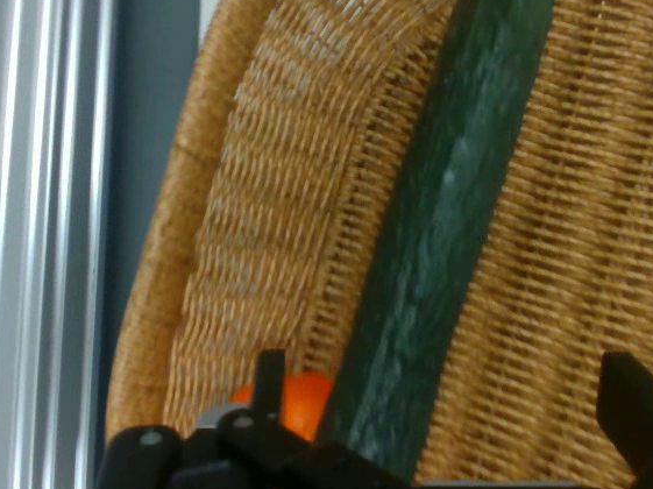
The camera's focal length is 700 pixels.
Q: The spot at (x=225, y=68) and the spot at (x=432, y=395): which of them is farther from the lens?
A: the spot at (x=225, y=68)
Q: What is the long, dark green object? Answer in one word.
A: Cucumber
Q: 10cm: is the orange-red vegetable seen at (x=297, y=397) farther than that from the camera?
A: yes
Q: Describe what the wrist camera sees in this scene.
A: A long dark green cucumber lies in a woven wicker basket, with a round orange-red item beside it, partly hidden by the black gripper. Ridged silvery metal runs along the left side of the view, next to a grey surface.
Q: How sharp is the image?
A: Slightly soft and blurry
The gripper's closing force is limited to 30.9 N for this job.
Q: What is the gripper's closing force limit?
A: 30.9 N
